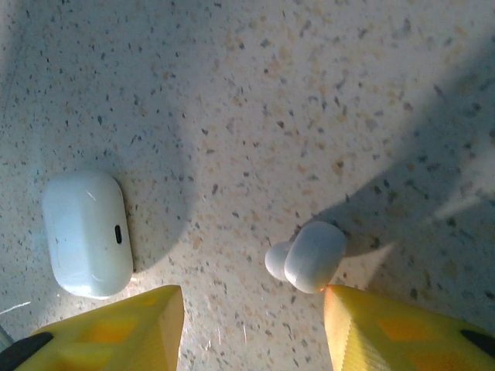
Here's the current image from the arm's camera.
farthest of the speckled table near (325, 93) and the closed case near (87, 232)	the closed case
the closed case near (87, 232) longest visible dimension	5.8 cm
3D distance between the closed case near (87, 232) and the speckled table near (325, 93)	11.0 cm
